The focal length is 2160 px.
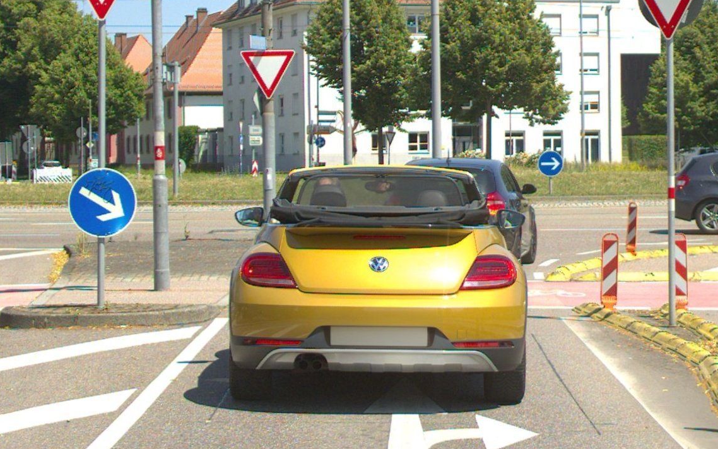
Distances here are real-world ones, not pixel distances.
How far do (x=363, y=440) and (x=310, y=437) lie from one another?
0.52 metres

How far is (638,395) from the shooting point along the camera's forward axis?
45.1 feet

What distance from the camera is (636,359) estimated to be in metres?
16.1

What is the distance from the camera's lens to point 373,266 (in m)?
12.4

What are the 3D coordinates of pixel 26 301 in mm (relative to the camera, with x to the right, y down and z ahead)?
(-3387, 775, 22219)

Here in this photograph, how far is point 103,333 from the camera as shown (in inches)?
709

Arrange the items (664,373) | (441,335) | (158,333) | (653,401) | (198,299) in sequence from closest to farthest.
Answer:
(441,335)
(653,401)
(664,373)
(158,333)
(198,299)

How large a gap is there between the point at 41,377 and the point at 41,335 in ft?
10.4

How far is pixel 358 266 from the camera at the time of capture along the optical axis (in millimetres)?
12413

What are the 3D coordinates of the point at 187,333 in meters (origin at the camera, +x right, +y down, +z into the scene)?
(-1.39, 0.88, 17.67)

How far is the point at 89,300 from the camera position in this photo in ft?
72.4

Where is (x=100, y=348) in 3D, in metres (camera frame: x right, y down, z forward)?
(-1.95, 0.93, 16.44)

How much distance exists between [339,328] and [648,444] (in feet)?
6.31

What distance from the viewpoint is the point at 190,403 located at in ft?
43.0

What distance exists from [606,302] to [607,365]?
15.7 feet

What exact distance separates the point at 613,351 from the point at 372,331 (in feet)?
15.3

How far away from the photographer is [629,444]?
11466 millimetres

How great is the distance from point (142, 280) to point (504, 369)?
1328 centimetres

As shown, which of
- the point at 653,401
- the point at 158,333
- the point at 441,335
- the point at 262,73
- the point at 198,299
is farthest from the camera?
the point at 262,73

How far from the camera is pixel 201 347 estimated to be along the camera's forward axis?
16514 mm

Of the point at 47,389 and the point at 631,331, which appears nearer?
the point at 47,389

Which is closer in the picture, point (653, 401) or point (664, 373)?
point (653, 401)

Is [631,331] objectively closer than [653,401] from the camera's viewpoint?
No
